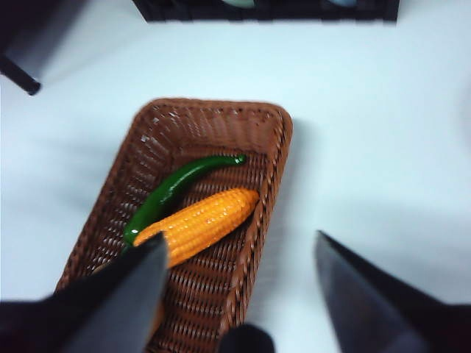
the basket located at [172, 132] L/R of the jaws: left
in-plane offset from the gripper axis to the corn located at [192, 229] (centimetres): left by 4.9, down by 9.5
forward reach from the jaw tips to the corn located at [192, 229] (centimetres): 17.9
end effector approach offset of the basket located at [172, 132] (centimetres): 31.1
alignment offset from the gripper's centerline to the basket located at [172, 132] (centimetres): left by 8.8, down by 3.0
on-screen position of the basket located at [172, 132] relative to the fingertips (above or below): above
